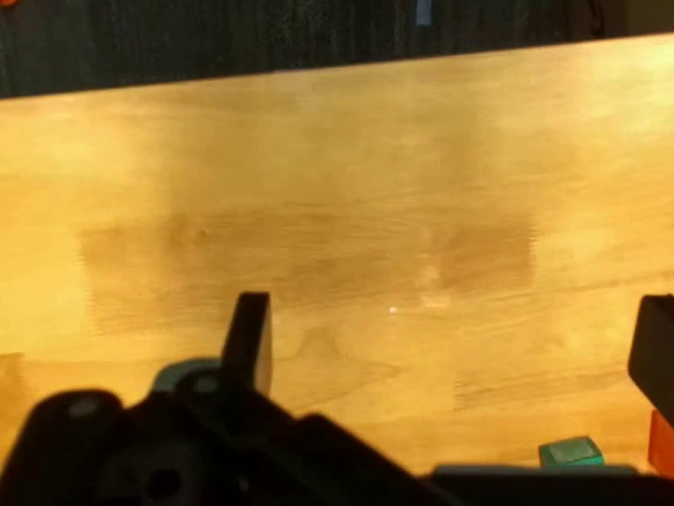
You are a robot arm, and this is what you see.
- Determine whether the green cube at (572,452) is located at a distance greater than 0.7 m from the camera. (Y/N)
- N
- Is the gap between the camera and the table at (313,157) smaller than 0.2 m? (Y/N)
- N
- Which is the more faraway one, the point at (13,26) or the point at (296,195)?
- the point at (13,26)
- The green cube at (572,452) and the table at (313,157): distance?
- 0.255 m
